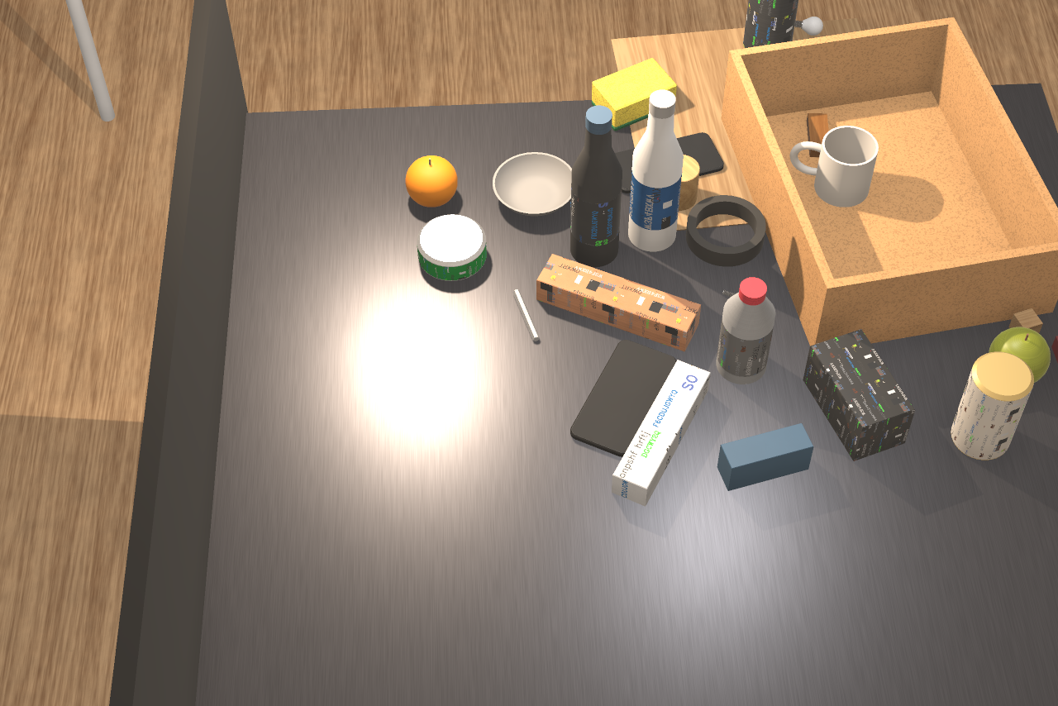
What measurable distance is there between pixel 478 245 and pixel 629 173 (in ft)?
0.783

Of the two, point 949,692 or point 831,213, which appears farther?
point 831,213

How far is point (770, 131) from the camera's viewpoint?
1977 mm

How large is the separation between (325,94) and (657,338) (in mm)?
1560

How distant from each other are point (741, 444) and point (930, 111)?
636mm

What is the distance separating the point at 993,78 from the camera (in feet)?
10.848

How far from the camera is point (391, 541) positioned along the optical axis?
5.818ft

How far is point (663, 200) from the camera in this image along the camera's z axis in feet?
6.387

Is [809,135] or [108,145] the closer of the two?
[809,135]

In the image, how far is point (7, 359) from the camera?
113.87 inches

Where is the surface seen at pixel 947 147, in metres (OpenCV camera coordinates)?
(0.545, -0.267, 2.120)

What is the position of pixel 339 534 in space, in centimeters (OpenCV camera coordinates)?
(-20.7, 19.8, 177.9)

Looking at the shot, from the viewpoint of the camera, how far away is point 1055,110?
3249 millimetres

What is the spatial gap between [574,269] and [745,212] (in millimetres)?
244

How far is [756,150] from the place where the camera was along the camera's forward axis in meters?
2.016

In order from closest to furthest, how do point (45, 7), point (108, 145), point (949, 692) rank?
1. point (949, 692)
2. point (108, 145)
3. point (45, 7)

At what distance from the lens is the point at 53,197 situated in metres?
3.129
